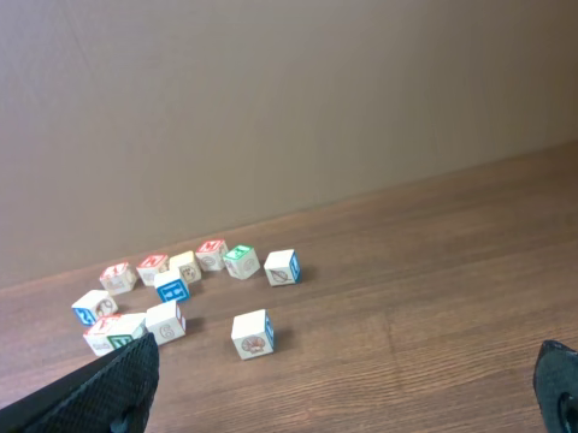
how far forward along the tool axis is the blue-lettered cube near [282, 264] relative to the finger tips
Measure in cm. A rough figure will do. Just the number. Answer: 31
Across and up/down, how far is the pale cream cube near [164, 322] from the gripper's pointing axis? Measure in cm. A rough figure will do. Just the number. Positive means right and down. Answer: [-19, 19]
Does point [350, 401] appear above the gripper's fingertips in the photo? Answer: no
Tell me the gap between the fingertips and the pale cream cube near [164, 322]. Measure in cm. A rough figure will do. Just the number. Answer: 36
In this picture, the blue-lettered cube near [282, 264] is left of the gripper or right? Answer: left
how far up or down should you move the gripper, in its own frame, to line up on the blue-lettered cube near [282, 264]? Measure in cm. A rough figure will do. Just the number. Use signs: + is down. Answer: 16
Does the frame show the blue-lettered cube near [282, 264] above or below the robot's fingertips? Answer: above
